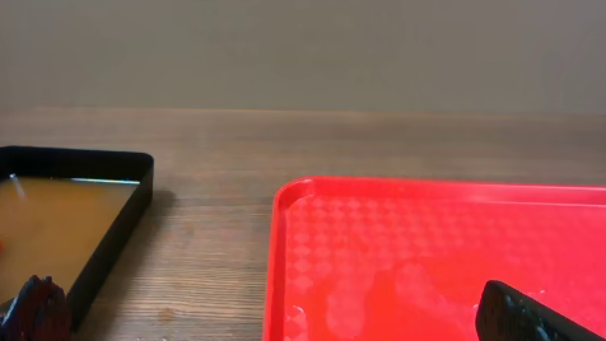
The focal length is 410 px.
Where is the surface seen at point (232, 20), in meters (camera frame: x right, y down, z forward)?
(-0.096, -0.202, 0.546)

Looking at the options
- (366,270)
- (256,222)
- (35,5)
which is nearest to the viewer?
(366,270)

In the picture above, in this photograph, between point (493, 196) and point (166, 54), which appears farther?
point (166, 54)

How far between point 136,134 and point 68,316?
0.468 meters

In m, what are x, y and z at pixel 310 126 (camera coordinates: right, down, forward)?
(0.009, -0.060, 0.563)

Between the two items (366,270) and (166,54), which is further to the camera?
(166,54)

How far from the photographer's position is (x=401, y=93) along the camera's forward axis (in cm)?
60.8

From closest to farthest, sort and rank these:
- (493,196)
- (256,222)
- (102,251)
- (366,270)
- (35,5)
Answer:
(102,251) < (366,270) < (256,222) < (493,196) < (35,5)

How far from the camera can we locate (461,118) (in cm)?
60.7

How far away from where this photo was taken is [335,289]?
0.321 m

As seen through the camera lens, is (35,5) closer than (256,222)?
No

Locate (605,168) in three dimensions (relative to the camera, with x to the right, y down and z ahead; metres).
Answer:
(0.351, -0.003, 0.504)

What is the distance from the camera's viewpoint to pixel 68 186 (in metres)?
0.409

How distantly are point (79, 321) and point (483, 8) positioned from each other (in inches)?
22.36

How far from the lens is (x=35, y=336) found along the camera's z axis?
0.079 metres

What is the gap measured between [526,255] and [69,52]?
1.996 feet

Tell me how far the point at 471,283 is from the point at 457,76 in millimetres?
354

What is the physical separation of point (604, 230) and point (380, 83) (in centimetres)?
31.7

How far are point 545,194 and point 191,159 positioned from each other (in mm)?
379

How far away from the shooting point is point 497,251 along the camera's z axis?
0.369 m

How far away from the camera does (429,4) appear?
21.34 inches

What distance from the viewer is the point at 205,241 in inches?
14.22

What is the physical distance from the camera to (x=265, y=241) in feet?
1.202
